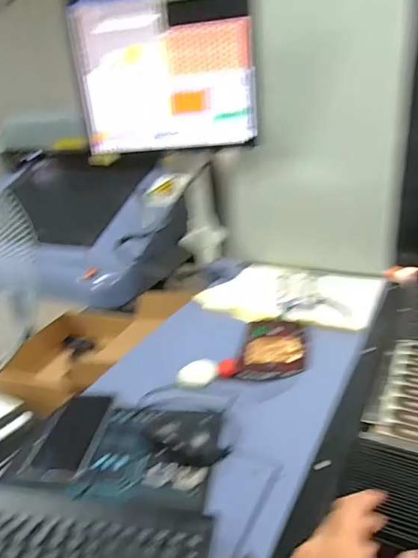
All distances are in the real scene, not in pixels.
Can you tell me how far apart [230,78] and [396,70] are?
321mm

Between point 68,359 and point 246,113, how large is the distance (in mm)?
844

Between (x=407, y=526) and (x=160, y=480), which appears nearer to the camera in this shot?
(x=407, y=526)

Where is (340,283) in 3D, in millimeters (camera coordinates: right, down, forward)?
(288, 11, 970)

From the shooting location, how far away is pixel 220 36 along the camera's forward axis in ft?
2.95

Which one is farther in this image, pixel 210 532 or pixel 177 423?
pixel 177 423

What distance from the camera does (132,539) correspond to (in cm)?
39.6

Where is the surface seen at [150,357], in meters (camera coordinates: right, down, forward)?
(-0.100, 0.135, 0.745)

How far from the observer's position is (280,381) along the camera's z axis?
67.4 cm

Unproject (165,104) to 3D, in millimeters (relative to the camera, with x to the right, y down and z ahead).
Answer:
(-90, -363, 963)

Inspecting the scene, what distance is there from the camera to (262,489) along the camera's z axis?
474 millimetres

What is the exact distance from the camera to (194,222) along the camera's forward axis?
1.14 meters

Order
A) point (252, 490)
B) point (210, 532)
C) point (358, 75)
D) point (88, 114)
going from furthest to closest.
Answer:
point (88, 114), point (358, 75), point (252, 490), point (210, 532)

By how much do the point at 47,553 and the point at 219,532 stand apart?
0.17m

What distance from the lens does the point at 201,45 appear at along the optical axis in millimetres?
913

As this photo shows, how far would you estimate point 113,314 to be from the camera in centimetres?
147.5

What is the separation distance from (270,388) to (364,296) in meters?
0.35

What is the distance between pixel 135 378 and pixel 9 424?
1.442 ft

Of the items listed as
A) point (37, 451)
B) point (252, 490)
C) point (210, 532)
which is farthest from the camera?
point (37, 451)

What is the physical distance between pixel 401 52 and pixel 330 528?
0.89 meters

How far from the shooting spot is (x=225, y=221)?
114.1 cm

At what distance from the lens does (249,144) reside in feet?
3.13

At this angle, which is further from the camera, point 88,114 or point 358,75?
point 88,114
